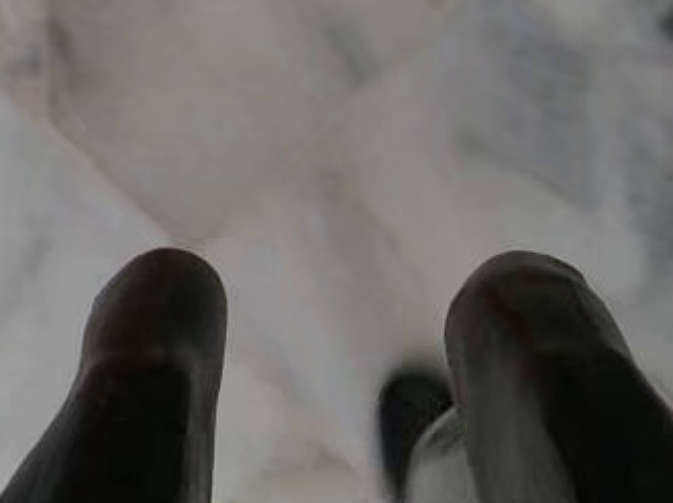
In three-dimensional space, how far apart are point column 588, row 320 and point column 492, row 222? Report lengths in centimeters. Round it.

roughly 59cm

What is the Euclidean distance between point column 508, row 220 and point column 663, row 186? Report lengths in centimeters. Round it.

roughly 12cm

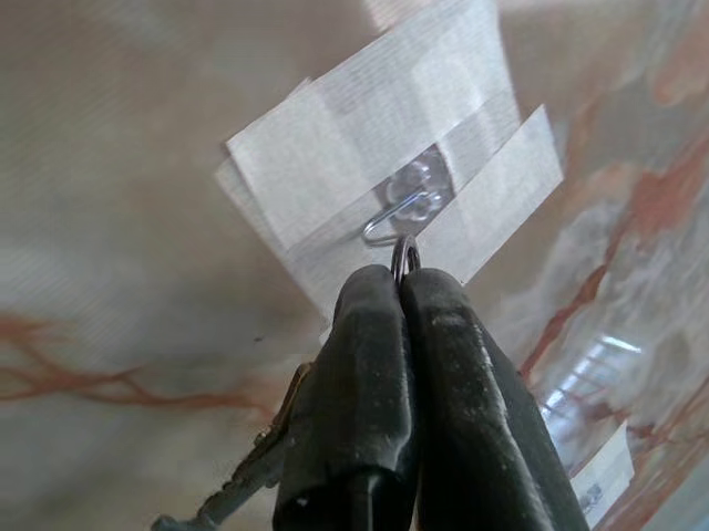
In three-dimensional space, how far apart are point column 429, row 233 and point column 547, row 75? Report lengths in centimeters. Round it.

roughly 7cm

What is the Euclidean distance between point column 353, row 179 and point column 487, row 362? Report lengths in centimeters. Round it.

roughly 8cm

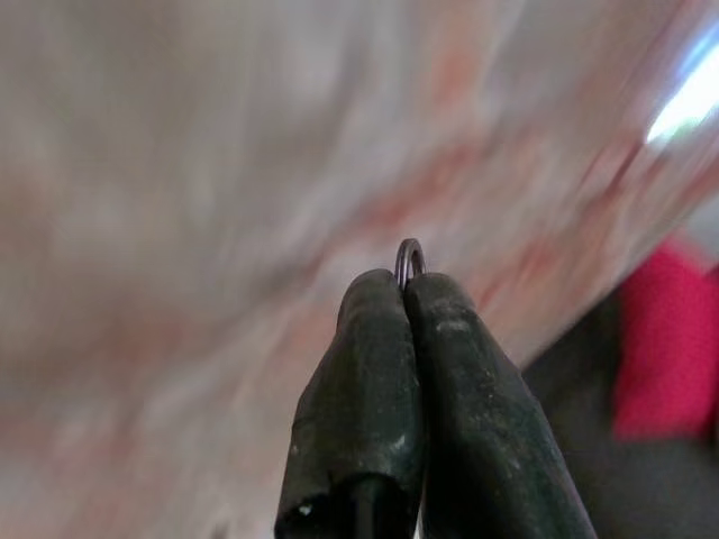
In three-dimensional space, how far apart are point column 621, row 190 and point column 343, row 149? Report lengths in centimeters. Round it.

roughly 24cm

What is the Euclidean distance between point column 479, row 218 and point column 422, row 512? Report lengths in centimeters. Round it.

roughly 21cm

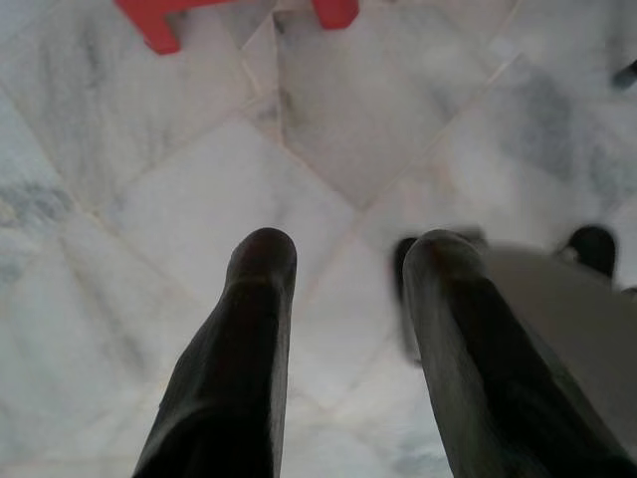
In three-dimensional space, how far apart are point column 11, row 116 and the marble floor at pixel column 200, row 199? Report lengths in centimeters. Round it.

roughly 36cm

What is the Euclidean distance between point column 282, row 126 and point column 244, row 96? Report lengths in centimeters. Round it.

roughly 8cm

